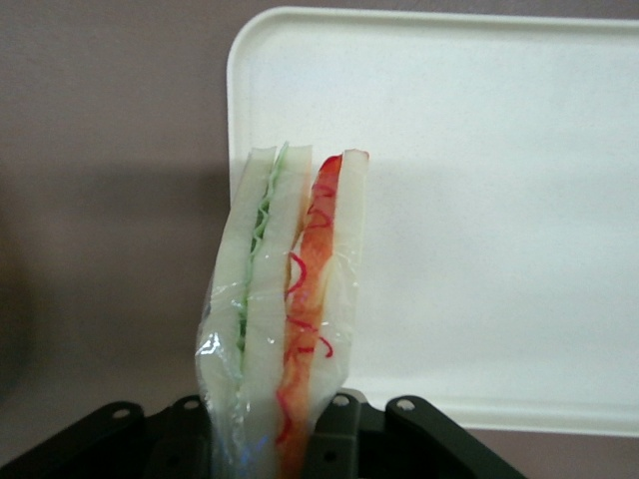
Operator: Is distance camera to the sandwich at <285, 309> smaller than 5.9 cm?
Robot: no
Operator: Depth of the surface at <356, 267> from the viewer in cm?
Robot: 13.2 cm
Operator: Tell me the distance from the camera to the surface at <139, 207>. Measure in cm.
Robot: 25.8 cm
